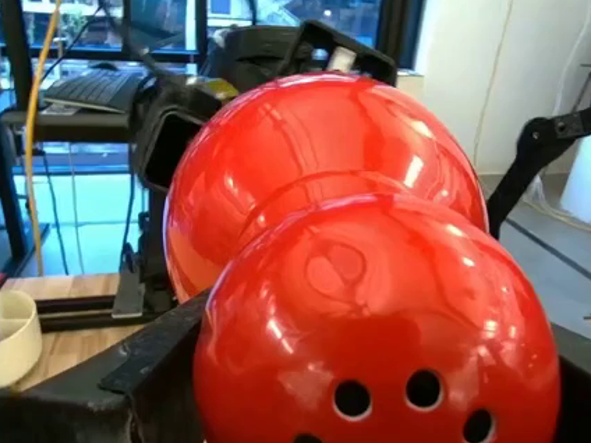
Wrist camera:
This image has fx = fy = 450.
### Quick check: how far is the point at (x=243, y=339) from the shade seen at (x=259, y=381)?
0.3 inches.

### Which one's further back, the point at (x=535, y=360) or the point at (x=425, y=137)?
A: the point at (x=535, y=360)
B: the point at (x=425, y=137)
B

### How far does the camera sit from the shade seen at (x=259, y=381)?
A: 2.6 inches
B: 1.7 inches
A

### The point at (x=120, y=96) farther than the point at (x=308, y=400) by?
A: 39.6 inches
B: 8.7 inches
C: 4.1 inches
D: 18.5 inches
A

